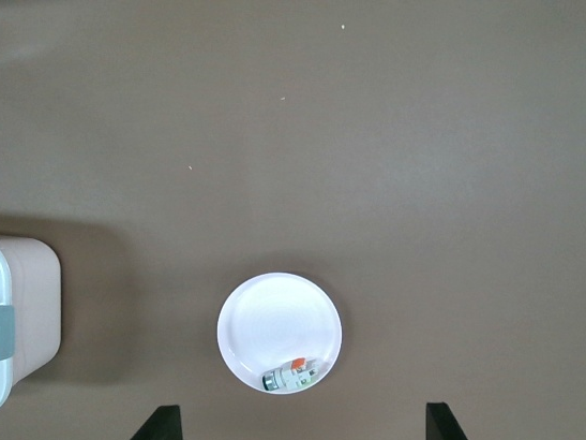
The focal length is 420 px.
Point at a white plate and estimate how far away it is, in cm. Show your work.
Position in the image: (278, 319)
Endpoints: (218, 333), (341, 333)
Size in the image = 341 − 218 = 123 px
Real size ≈ 18.2 cm
Distance = focal length × real size ÷ size in the image = 420 × 18.2 ÷ 123 = 62.1 cm
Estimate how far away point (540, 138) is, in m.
0.585
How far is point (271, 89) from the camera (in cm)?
58.6
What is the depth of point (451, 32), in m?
0.570
